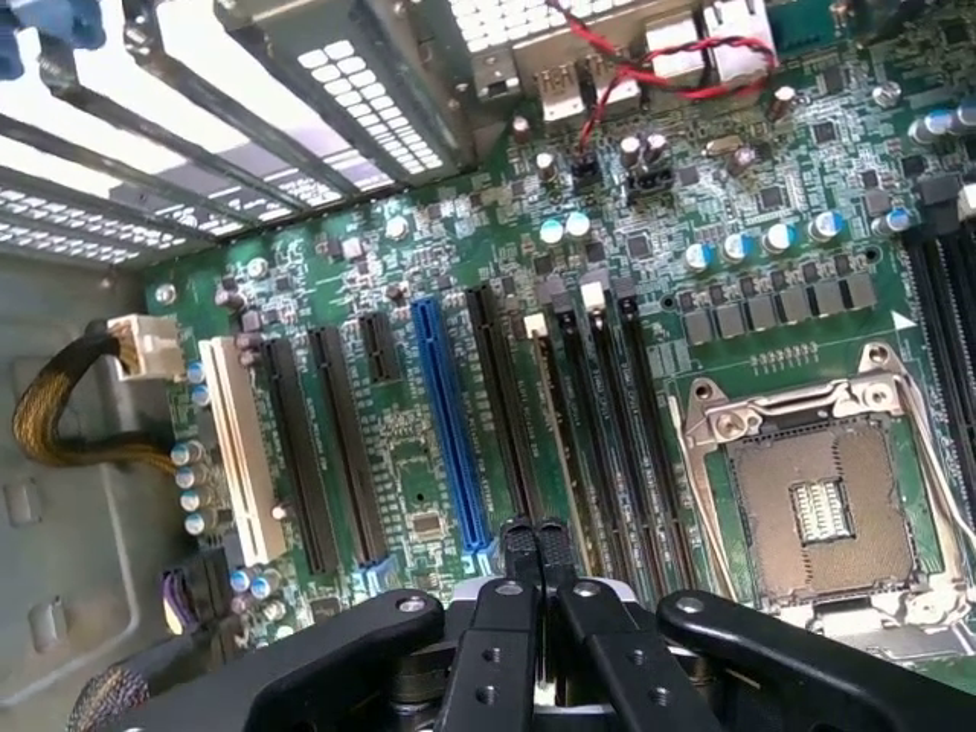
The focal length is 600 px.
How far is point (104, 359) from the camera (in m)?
0.227
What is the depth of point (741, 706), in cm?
9.3
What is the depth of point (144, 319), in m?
0.223
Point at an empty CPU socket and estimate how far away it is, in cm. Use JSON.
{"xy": [824, 494], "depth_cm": 19.8}
